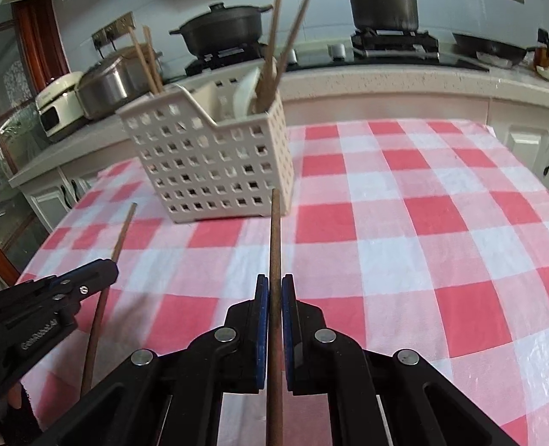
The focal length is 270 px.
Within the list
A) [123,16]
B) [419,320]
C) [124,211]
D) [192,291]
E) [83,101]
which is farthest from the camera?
[123,16]

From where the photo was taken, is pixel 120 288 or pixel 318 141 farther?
pixel 318 141

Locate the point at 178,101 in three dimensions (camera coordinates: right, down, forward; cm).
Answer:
(-8.2, -10.3, 19.8)

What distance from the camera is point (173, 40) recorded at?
32.85 inches

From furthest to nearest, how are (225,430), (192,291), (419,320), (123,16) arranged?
(123,16)
(192,291)
(419,320)
(225,430)

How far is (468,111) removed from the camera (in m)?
0.382

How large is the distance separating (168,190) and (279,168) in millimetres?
122

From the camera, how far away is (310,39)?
2.657 feet

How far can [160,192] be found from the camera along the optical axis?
0.271 metres

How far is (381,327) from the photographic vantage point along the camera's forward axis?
0.160m

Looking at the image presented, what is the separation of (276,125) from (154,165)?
0.434 ft

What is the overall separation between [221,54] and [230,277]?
0.627m

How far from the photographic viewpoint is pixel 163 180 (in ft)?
0.847

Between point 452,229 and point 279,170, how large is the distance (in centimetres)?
17.3

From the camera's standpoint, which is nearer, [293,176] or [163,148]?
[163,148]

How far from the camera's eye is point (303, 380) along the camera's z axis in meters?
0.063

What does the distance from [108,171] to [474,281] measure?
69.9 centimetres

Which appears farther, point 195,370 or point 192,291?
point 192,291

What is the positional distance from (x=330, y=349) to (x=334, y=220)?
190mm

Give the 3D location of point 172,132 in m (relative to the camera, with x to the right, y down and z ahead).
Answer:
(-0.092, -0.082, 0.219)

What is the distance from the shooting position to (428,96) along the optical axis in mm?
380

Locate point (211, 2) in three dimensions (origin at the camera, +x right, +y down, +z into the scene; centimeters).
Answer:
(-23.7, -83.4, 72.8)

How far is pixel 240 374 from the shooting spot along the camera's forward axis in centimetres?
6.6
